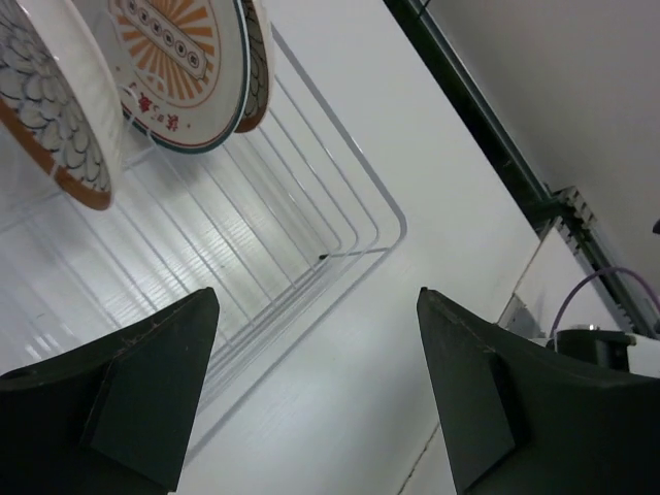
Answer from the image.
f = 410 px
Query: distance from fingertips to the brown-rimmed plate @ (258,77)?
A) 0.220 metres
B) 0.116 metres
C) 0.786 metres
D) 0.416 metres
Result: A
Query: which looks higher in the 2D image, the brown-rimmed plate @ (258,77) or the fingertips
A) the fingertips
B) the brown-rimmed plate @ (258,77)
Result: B
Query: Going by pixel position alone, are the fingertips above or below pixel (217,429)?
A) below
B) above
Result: B
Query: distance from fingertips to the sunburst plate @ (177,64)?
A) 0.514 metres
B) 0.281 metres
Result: B
